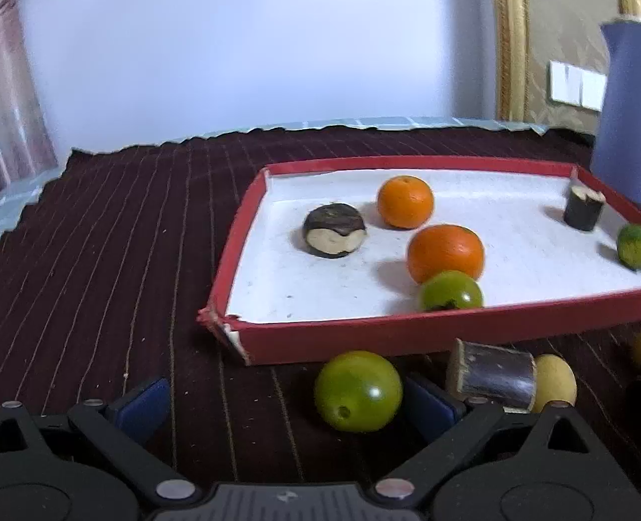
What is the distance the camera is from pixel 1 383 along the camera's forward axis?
6.00 inches

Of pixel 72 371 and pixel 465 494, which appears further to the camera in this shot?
pixel 72 371

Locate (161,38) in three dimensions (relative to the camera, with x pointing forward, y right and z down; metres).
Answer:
(0.738, -0.370, -0.554)

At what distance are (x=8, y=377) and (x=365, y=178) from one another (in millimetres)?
303

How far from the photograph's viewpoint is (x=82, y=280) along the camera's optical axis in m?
0.239

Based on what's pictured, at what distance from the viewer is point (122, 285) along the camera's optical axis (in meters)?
0.232

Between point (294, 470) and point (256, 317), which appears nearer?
point (294, 470)

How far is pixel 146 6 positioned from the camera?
0.687 metres

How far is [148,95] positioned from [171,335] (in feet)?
2.827

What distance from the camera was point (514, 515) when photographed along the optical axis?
0.150 feet

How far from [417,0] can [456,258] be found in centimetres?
77.5

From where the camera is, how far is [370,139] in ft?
1.561

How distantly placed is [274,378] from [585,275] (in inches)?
8.53

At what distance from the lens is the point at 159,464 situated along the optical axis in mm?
62

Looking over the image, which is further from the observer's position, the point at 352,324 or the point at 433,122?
the point at 433,122

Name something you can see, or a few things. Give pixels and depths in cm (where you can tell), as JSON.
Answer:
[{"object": "lime", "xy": [634, 246]}, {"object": "dark striped cloth", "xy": [91, 267], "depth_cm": 25.4}, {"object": "yellow fruit", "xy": [554, 390], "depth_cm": 12.3}, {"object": "red tray", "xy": [465, 326], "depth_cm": 15.2}, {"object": "green fruit", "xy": [357, 390], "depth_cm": 12.8}, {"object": "dark stub", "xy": [583, 207], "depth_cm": 24.9}]

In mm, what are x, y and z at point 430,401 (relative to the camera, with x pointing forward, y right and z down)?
(106, 35, 43)

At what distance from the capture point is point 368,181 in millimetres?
310
